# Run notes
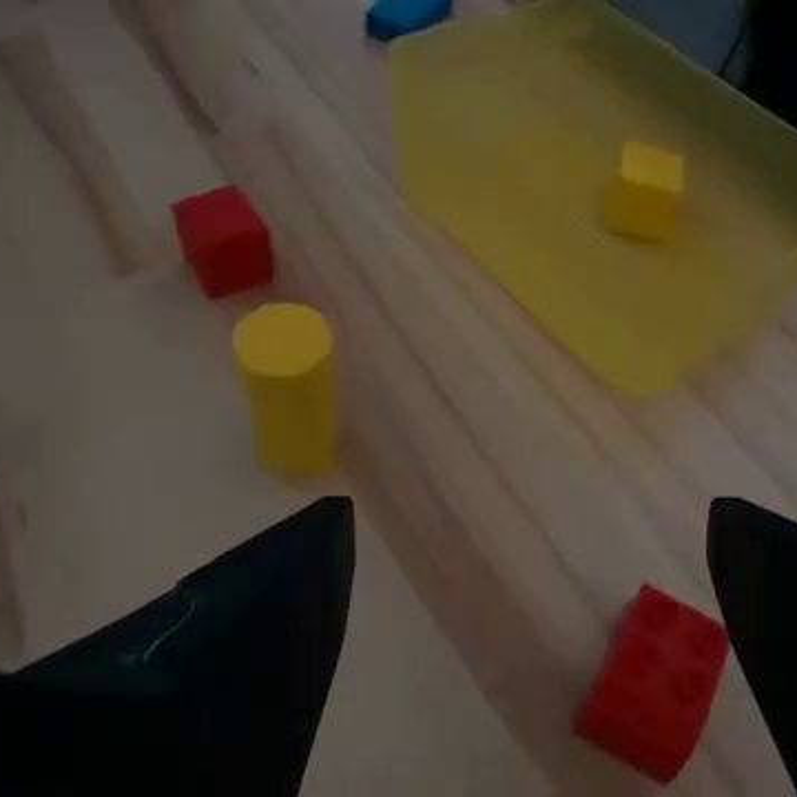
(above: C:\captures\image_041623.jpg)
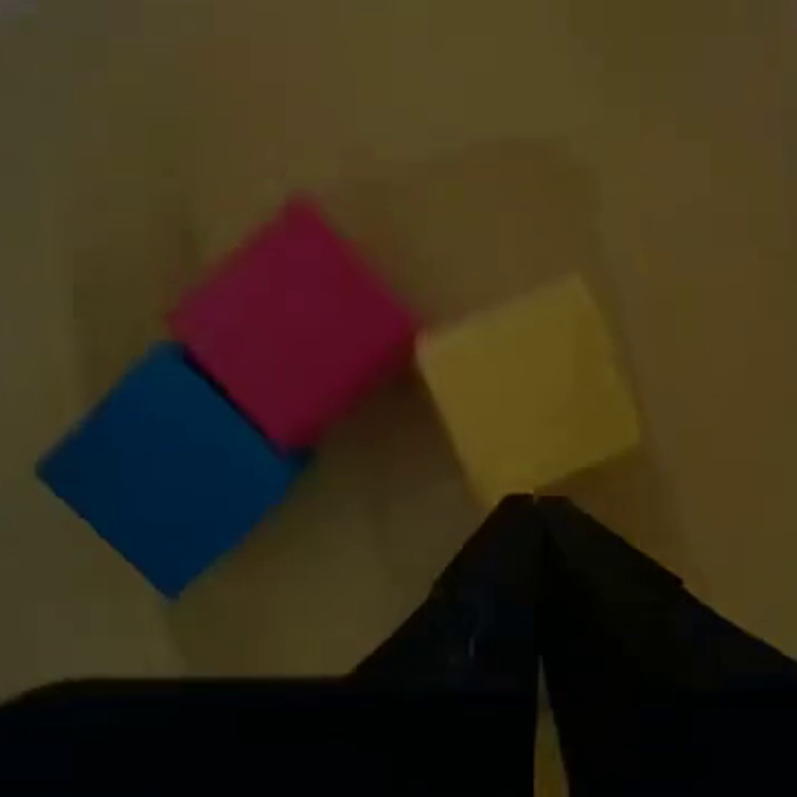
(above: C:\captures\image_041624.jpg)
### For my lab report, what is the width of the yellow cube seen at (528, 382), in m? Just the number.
0.031

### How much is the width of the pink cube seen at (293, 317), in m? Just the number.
0.030

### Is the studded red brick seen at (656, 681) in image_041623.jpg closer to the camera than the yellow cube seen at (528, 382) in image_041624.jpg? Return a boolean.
False

